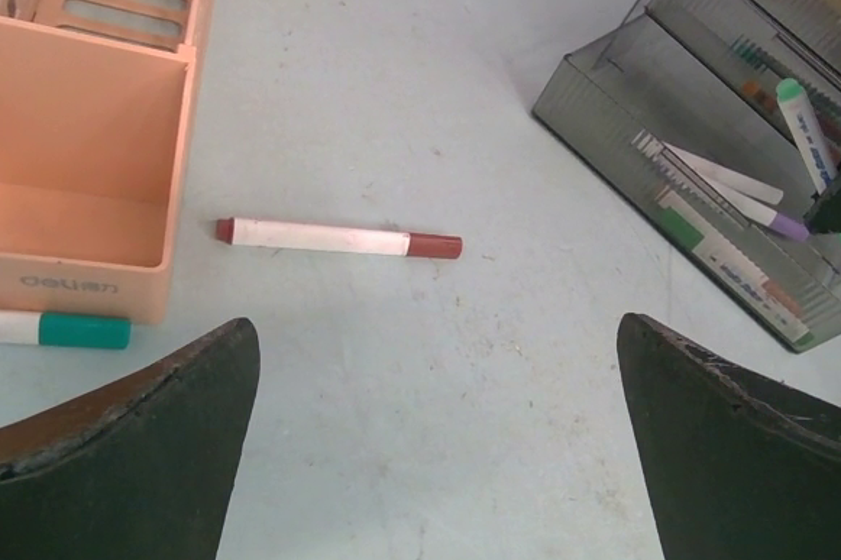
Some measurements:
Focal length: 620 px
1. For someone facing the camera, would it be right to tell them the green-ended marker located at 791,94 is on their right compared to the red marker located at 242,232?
No
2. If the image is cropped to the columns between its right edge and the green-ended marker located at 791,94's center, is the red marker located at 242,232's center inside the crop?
No
